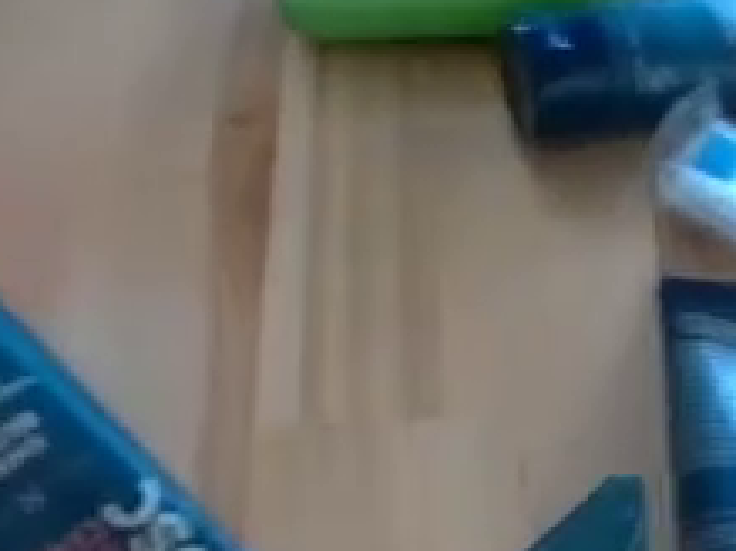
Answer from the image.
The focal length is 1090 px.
Quick one: depth of the surface at column 727, row 364?
=> About 21 cm.
quick check: the surface at column 102, row 458 or the surface at column 458, row 149 closer to cam?
=> The surface at column 102, row 458 is nearer.
Need depth of the surface at column 502, row 129 from the camera.
=> I'd say 27 cm.
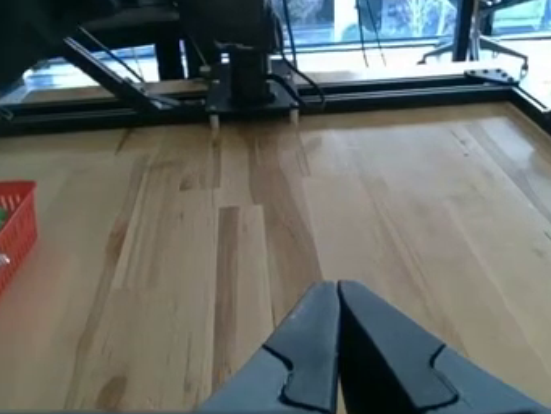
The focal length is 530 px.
Quick one: depth of the surface at column 474, row 385?
=> About 6 cm.
quick check: the surface at column 346, row 52 or the surface at column 514, row 272 closer to cam?
=> The surface at column 514, row 272 is nearer.
Need depth of the surface at column 49, row 39 from the camera.
=> I'd say 27 cm.
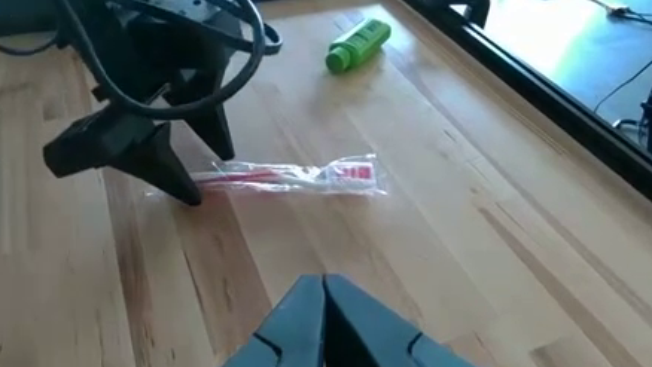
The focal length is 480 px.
Quick one: depth of the surface at column 389, row 94?
=> About 49 cm.
quick check: the surface at column 133, row 27 or the surface at column 194, row 83 closer to cam?
=> The surface at column 133, row 27 is nearer.
Need depth of the surface at column 270, row 300 from the camera.
=> I'd say 31 cm.
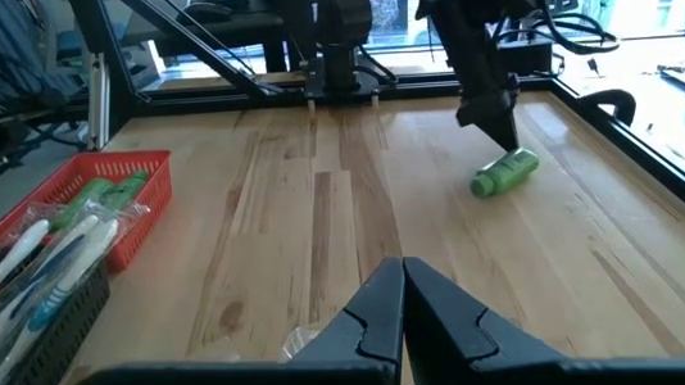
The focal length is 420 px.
Quick one: depth of the surface at column 57, row 154?
=> About 250 cm.
quick check: the surface at column 651, row 53 or the surface at column 35, row 321 closer to cam?
=> The surface at column 35, row 321 is nearer.
Need depth of the surface at column 240, row 306 from the camera.
=> I'd say 36 cm.
